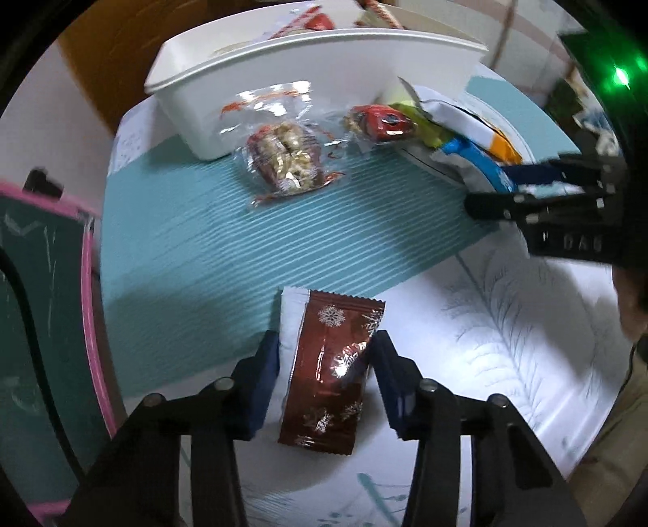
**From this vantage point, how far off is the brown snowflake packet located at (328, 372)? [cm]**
It's 11.3 centimetres away.

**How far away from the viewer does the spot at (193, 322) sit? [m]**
The camera is 0.132 metres from the spot at (193, 322).

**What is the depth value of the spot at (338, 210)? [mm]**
About 154 millimetres from the camera.

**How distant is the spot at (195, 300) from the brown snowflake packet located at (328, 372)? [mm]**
Close to 89 millimetres.

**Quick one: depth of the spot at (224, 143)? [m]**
Close to 0.159 metres.

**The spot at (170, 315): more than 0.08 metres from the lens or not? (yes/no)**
yes

